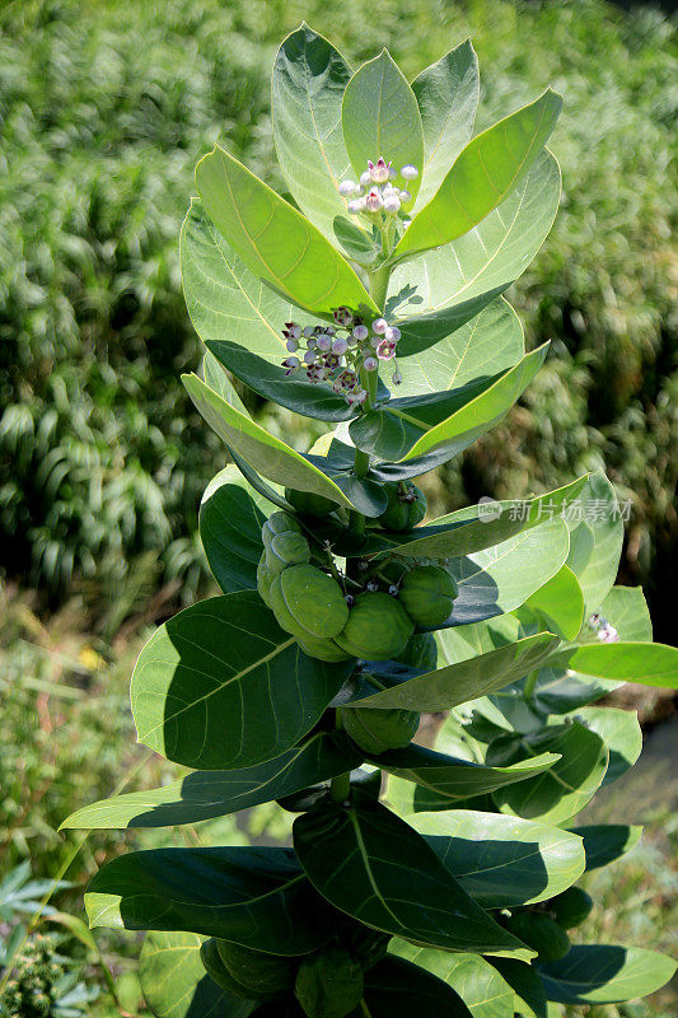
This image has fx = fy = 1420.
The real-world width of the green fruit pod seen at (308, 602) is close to 2 inches.
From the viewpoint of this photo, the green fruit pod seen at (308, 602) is 31 inches away.
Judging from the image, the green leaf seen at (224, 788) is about 8 inches long.
